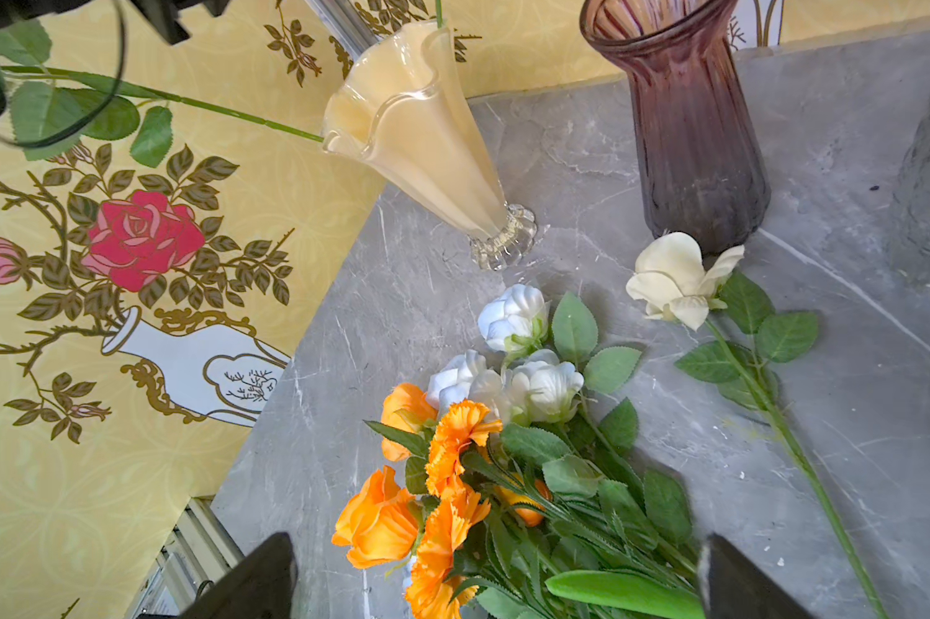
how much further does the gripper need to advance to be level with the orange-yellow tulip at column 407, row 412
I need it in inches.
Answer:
9.8 in.
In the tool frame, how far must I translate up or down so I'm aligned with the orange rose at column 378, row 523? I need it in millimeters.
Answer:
Down: 161 mm.
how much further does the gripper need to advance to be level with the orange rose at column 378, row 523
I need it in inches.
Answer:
5.4 in.
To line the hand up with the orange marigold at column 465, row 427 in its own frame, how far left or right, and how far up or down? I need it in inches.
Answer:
Left: 0.7 in and down: 4.3 in.
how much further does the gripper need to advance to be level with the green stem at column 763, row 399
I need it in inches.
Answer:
7.4 in.
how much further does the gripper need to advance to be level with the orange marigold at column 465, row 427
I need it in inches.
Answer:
6.7 in.
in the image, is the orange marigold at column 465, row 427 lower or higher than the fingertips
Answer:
Higher.
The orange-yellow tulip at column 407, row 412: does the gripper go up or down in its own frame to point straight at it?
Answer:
Down.
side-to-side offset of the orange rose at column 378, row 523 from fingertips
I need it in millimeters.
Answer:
Left: 78 mm.
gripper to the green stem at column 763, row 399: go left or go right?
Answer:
Right.
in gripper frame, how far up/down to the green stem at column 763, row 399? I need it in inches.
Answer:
Down: 3.9 in.
